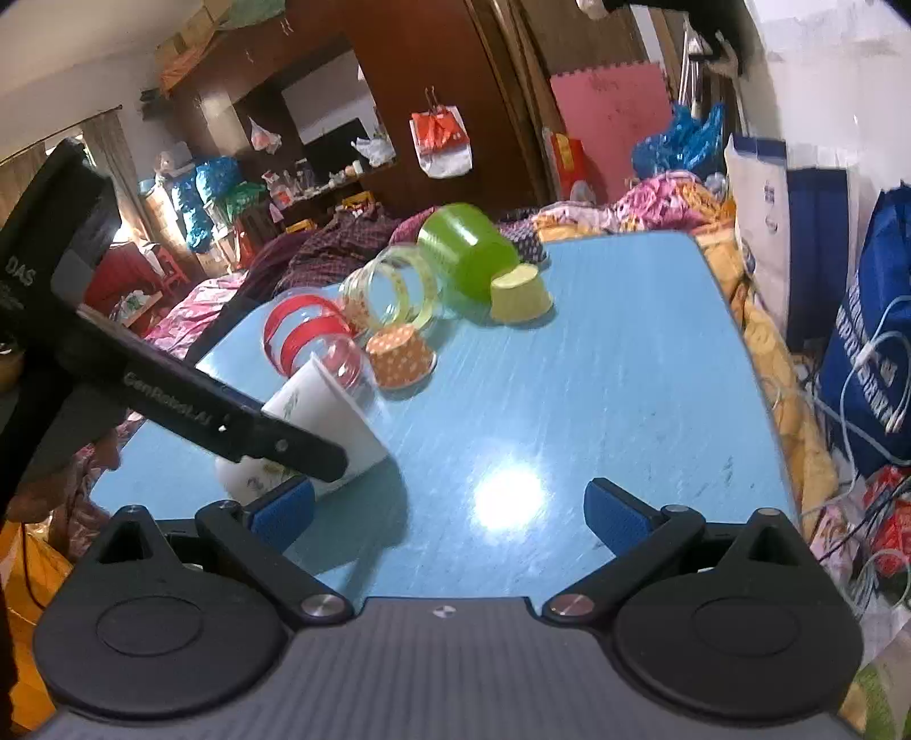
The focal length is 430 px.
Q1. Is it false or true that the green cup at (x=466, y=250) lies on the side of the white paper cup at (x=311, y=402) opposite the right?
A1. False

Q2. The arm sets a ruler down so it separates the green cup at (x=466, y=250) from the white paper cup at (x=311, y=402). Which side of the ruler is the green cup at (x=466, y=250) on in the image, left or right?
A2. Right

